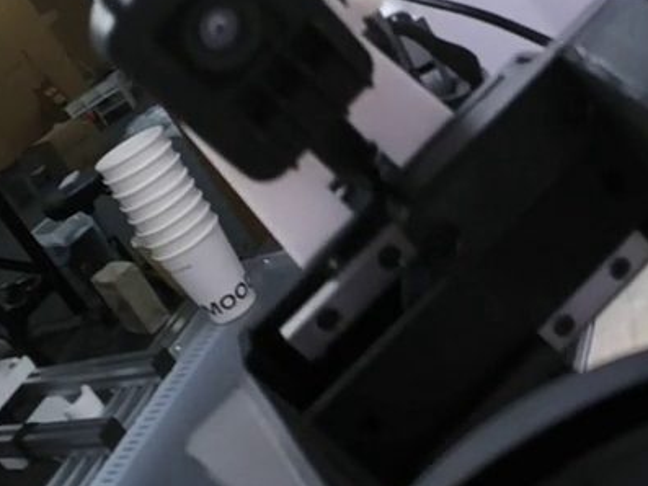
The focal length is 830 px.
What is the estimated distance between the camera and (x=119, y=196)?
2.947 feet

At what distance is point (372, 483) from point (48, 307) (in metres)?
3.36

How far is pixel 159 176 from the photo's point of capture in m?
0.89

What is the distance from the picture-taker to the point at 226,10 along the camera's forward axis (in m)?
0.15

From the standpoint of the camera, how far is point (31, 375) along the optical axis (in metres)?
1.10

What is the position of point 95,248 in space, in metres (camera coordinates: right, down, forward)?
(-0.942, 0.025, 3.375)

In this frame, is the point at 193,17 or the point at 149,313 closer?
the point at 193,17

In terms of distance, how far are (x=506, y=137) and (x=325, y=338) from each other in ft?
0.20

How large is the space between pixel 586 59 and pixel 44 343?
333.1cm

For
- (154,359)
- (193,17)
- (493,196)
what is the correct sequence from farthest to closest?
(154,359)
(493,196)
(193,17)

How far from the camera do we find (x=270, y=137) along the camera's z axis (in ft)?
0.53

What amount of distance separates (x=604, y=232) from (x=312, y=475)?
0.296 feet

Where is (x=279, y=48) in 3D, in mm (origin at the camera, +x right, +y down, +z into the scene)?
(-8, -37, 154)

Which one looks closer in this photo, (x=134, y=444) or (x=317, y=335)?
(x=317, y=335)

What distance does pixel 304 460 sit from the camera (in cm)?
15.1

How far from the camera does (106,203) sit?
3312 mm

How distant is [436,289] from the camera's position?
0.598 ft

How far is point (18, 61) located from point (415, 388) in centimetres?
469.9

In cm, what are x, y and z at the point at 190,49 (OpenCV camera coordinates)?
(-2.4, -3.5, 14.6)

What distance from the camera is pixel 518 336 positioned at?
0.19 m

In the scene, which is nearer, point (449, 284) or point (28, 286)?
point (449, 284)

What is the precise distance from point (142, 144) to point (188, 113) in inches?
29.71

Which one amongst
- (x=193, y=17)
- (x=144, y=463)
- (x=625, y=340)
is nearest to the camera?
(x=193, y=17)
